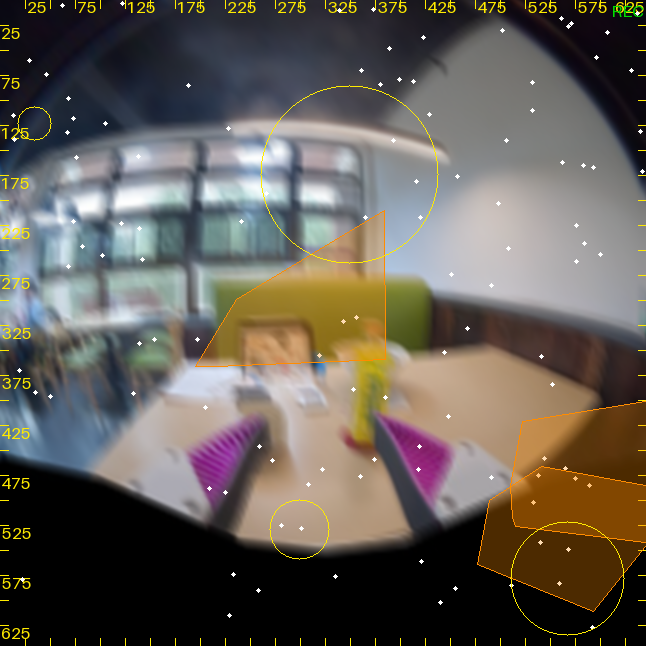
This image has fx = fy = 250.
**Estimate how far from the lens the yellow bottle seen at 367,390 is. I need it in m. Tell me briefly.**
0.4 m or so.

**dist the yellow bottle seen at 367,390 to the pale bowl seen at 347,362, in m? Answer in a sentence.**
I get 0.2 m.

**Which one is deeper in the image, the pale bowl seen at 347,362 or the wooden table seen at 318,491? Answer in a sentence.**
The pale bowl is more distant.

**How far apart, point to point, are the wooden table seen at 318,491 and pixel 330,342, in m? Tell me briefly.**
Close to 1.2 m.

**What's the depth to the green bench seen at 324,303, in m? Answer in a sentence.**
The green bench seen at 324,303 sits about 1.4 m away.

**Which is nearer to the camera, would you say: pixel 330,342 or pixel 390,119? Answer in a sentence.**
The nearer one is pixel 330,342.

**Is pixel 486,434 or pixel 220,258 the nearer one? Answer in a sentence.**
Pixel 486,434 sits closer.

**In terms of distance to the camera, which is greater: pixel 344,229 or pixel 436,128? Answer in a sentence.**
Pixel 344,229 is farther.

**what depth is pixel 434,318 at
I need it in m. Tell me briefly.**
Around 1.5 m.

